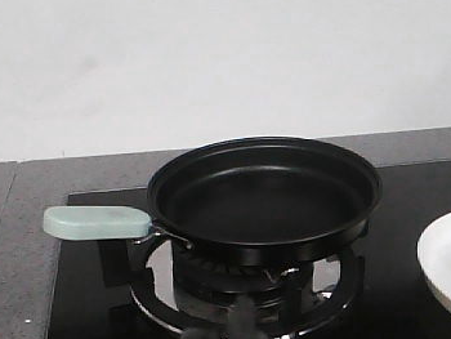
Next, the distance between the frying pan seen at x=250, y=201 and the light green handle seen at x=65, y=222. I need it in mm.
about 177 mm

closest to cam between the frying pan and the light green handle?
the light green handle

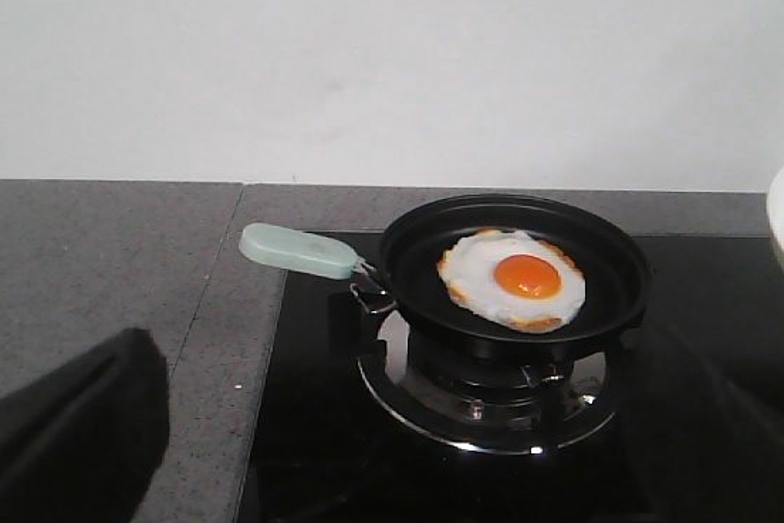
Next, the distance between the burner seen at x=470, y=404 and the egg seen at x=512, y=277. I need it in mm.
about 79 mm

closest to cam between the frying pan seen at x=612, y=266 and the light green handle?
the light green handle

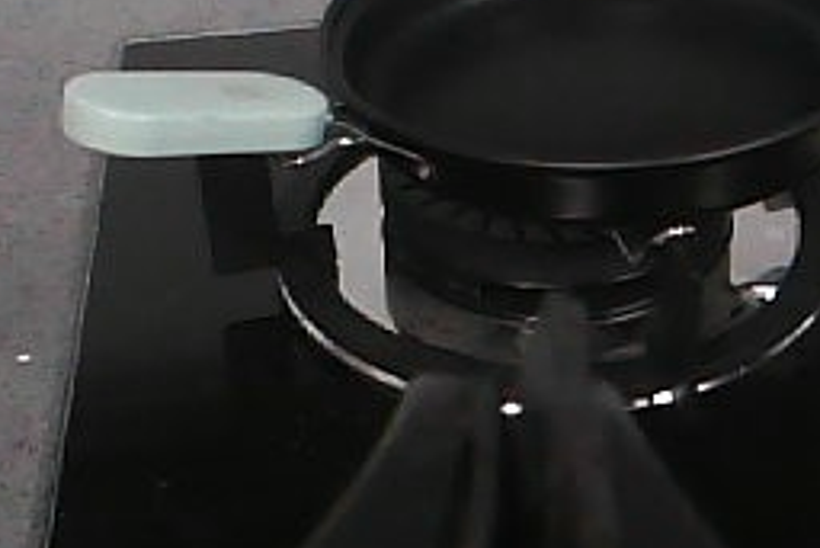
Next, the distance between the frying pan seen at x=600, y=59 and the light green handle seen at x=116, y=110. I need it in mm.
about 180 mm

closest to cam between the light green handle and the frying pan seen at x=600, y=59?
the light green handle

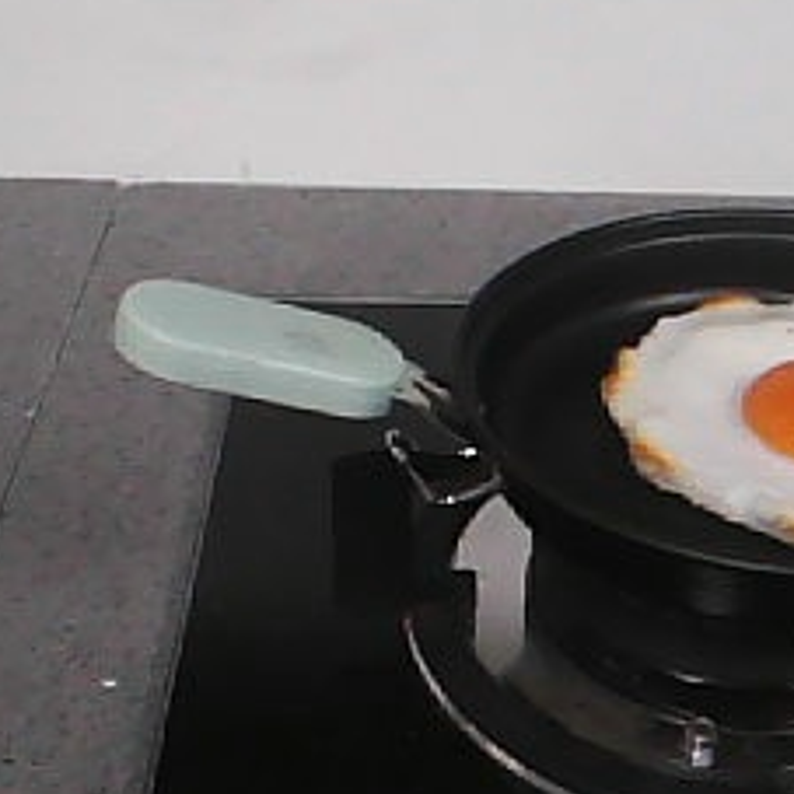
Next, the distance between the egg seen at x=781, y=414 and the burner seen at x=687, y=729. I need it in mm.
about 79 mm

